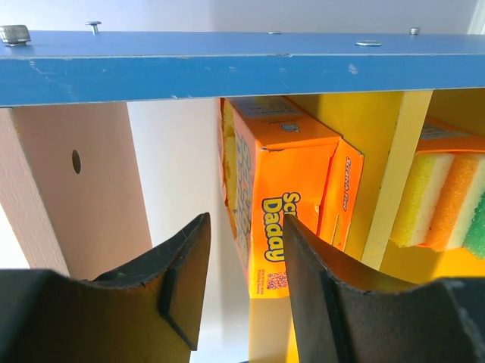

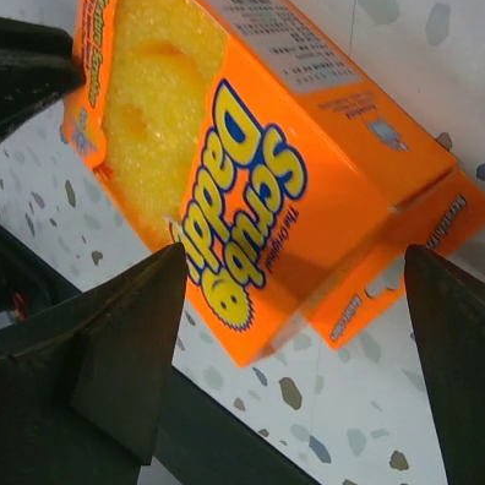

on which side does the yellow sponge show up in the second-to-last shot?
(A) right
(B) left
A
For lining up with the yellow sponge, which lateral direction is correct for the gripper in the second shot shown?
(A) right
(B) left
B
